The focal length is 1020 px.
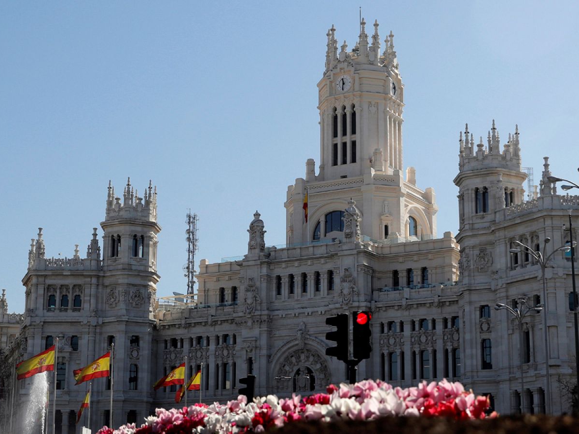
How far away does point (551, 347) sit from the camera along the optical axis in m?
76.8

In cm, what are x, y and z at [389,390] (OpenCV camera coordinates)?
(200, 349, 2055)

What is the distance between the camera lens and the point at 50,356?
79.1 metres

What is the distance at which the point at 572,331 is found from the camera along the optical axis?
253ft

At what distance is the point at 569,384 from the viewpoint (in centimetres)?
7501

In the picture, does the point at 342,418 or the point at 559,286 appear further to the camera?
the point at 559,286

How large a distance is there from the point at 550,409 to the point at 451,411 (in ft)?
181

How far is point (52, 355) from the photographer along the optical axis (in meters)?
79.4

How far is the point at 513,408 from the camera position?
261ft

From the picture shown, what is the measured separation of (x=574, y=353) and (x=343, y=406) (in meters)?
60.4

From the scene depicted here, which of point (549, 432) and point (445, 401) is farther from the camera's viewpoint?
point (445, 401)

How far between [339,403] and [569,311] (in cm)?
6155

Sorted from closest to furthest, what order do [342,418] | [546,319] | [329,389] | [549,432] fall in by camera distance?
[549,432] < [342,418] < [329,389] < [546,319]

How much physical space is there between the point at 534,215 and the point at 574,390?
1408cm

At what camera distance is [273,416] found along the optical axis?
22.5 meters

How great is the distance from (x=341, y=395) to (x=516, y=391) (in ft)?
202

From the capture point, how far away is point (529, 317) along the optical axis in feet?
260

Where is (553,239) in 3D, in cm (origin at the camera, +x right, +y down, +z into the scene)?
(2032, 173, 7882)

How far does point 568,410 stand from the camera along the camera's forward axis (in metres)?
77.7

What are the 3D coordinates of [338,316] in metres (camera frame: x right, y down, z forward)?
(1.32, 2.68, 27.65)

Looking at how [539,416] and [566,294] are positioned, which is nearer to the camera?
[539,416]

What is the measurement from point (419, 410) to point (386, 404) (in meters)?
0.84

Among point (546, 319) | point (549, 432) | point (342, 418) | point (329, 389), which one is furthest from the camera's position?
point (546, 319)
